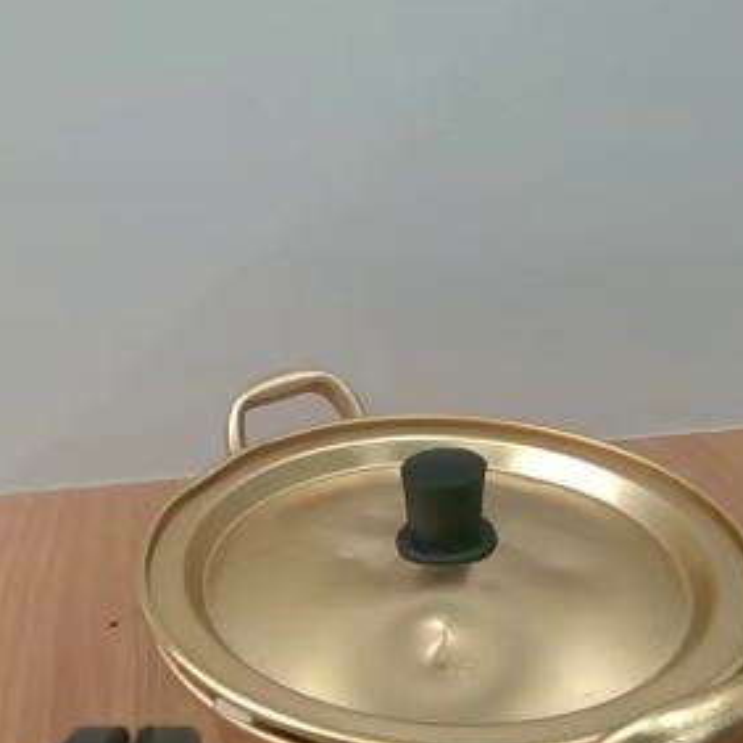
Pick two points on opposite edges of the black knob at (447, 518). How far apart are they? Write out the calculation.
Real size ≈ 3.1 cm
Opposite edges: (447, 449), (447, 562)
Size in the image = 562 - 449 = 113 px
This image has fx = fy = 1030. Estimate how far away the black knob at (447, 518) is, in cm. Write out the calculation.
Depth = focal length × real size / size in the image = 1030 × 3.1 / 113 = 28.3 cm
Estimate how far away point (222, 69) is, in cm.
40.7
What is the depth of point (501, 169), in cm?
43.2
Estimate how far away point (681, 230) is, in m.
0.449
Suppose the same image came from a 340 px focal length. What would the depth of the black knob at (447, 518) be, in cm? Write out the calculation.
Depth = focal length × real size / size in the image = 340 × 3.1 / 113 = 9.3 cm
